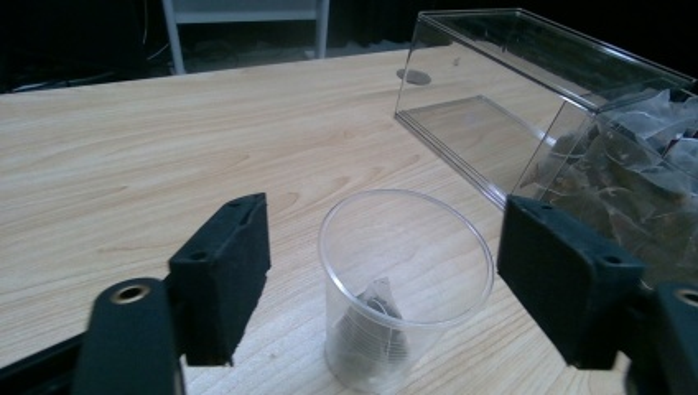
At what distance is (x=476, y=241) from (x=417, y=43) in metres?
0.255

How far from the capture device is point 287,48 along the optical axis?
2058 mm

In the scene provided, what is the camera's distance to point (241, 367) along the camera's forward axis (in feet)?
0.618

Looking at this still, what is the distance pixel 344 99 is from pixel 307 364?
307mm

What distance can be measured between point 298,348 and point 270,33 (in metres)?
2.156

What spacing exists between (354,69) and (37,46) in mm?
1575

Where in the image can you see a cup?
[371, 336]

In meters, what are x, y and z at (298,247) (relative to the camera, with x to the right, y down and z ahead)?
(-0.036, 0.035, 0.252)

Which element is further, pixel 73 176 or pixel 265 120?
pixel 265 120

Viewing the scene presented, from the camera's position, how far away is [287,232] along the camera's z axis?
0.261 m

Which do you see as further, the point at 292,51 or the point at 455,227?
the point at 292,51

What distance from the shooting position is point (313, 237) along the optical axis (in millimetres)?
261

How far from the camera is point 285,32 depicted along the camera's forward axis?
80.11 inches

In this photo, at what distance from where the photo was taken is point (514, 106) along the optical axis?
0.276 m

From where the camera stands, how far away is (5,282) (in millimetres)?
205

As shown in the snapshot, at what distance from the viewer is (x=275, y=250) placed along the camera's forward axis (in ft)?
0.811

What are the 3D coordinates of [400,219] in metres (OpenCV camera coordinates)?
(0.025, 0.011, 0.176)

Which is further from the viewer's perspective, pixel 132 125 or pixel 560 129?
pixel 132 125
